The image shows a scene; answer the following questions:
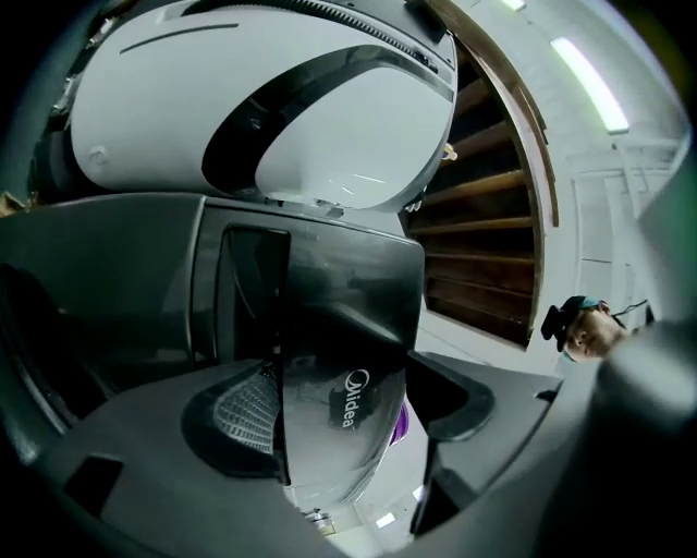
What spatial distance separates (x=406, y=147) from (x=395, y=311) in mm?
315

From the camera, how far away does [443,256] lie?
1.445 meters

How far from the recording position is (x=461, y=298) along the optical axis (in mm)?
1483

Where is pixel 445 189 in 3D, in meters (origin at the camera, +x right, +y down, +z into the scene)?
(0.754, -0.666, 1.075)

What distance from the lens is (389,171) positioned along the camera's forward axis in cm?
28.8

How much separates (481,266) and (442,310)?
0.809 meters

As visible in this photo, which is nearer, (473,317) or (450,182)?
(450,182)

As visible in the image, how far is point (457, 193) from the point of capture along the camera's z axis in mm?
1047

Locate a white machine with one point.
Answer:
(272,110)

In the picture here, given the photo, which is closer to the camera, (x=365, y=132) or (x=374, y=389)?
(x=374, y=389)

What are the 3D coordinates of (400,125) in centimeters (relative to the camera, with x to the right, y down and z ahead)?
(9.2, -26.6, 22.5)

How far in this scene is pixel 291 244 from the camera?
76mm

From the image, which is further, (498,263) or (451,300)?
(451,300)

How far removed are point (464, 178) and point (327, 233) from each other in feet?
4.446

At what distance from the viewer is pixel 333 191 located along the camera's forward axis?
1.139 ft

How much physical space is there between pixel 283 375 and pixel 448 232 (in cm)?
168.5

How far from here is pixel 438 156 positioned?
0.927ft

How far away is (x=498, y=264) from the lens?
3.440 feet
